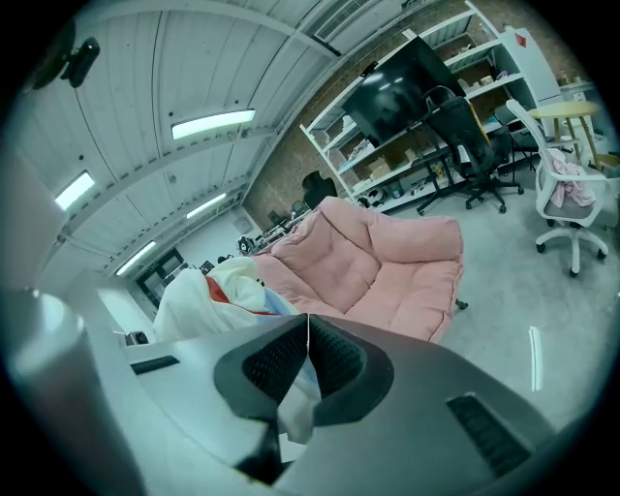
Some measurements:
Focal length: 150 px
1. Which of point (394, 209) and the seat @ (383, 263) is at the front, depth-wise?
The seat @ (383, 263), I think.
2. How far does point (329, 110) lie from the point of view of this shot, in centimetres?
It's about 167.0 centimetres away.
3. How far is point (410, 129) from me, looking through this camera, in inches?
Somewhere near 48.7 inches.
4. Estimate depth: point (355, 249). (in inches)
About 30.0 inches.
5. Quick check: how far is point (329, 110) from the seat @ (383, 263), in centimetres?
It's about 226.1 centimetres.
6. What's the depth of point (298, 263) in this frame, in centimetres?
Depth: 73.0 centimetres.
